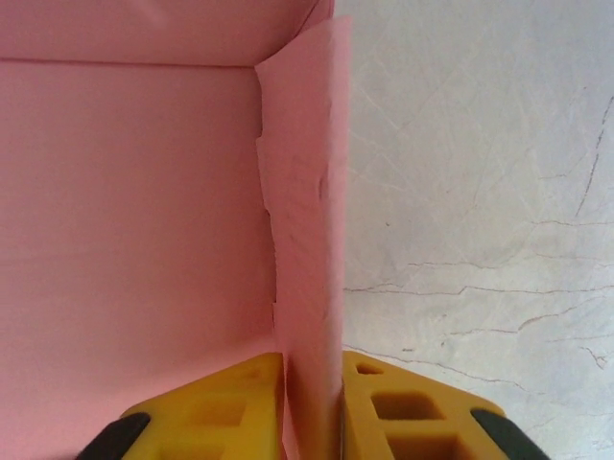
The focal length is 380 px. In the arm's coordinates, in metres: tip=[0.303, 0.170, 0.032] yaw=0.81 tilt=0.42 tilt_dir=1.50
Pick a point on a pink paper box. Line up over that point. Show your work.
Pink paper box: pixel (174, 131)
Going straight down, the gripper lands at: (308, 373)
Offset right in the picture ~ -0.027 m
Offset up in the picture ~ 0.059 m
Picture right, in the arm's axes = (cos(yaw), sin(yaw)) = (cos(0.81), sin(0.81)) = (0.689, 0.724)
Picture up, in the arm's axes = (-sin(yaw), cos(yaw)) = (-0.724, 0.689)
Move = offset right * picture right + offset up * picture up = -0.027 * (0.689, 0.724) + 0.059 * (-0.724, 0.689) = (-0.061, 0.021) m
New position = tip + move = (0.303, 0.170) + (-0.061, 0.021) = (0.242, 0.191) m
Distance to move = sqrt((-0.061)**2 + 0.021**2) = 0.065 m
Lined up before the move (within 0.02 m)? 0.065 >= 0.02, so no
